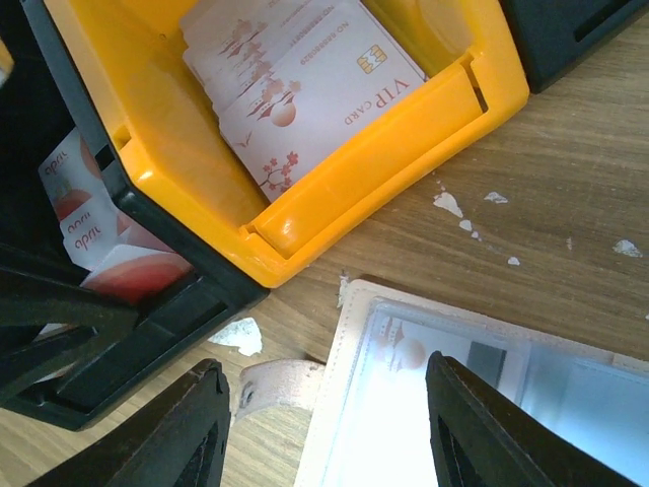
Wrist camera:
Query: Could you work out the full three-part move from my fingertips to the card near x=346, y=75 (mm)?
Result: right 9 mm / up 61 mm / forward 123 mm
Query: Is the white scrap near x=241, y=334 less than 200 mm away from the gripper tips or not? Answer yes or no.
Result: yes
